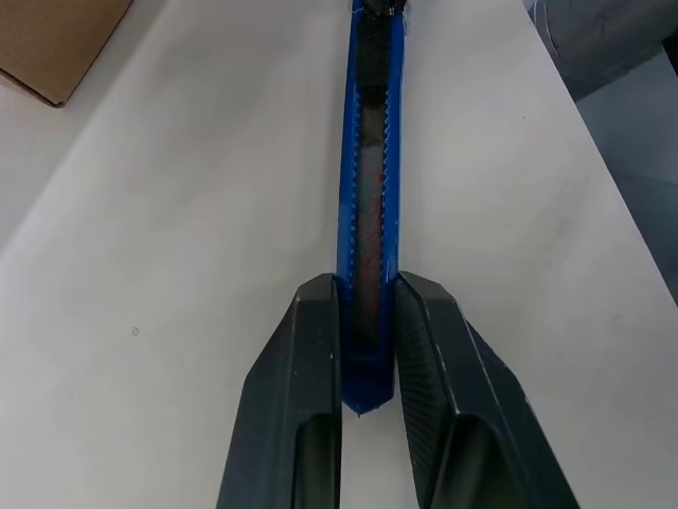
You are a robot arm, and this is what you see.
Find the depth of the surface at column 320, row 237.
4.2 inches from the camera.
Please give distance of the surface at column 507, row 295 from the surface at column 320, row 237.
Just about 1.9 inches.
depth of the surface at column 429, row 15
Somewhere near 5.0 inches.
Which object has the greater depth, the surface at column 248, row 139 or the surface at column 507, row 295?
The surface at column 248, row 139 is more distant.
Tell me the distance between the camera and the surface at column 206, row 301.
Approximately 4.4 inches.
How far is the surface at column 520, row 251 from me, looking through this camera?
It's 4.1 inches away.
